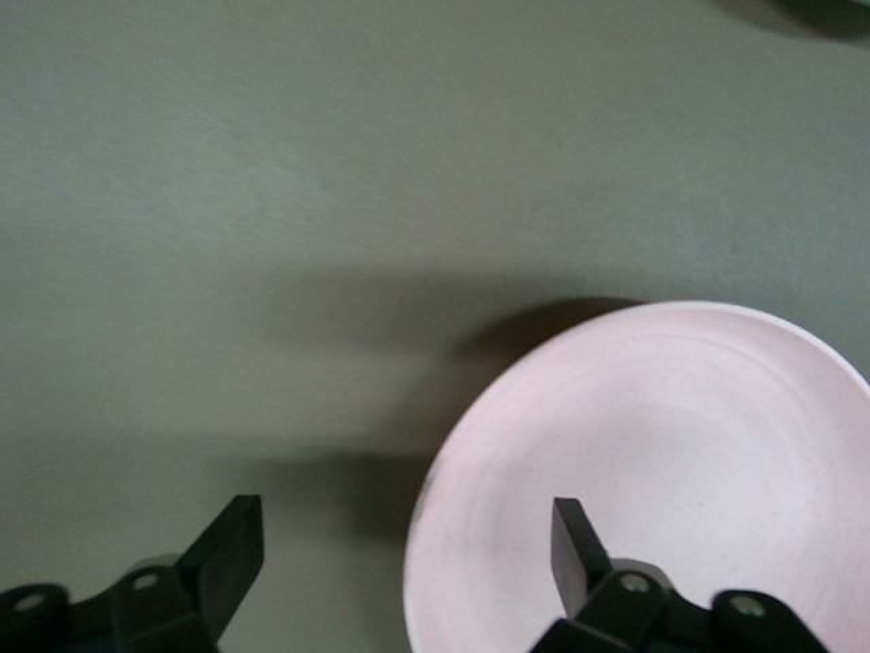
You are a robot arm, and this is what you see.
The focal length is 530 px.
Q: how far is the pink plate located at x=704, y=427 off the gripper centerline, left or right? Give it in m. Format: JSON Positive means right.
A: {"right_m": 0.121}
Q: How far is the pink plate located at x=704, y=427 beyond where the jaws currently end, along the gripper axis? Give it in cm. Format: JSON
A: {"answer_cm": 5.6}
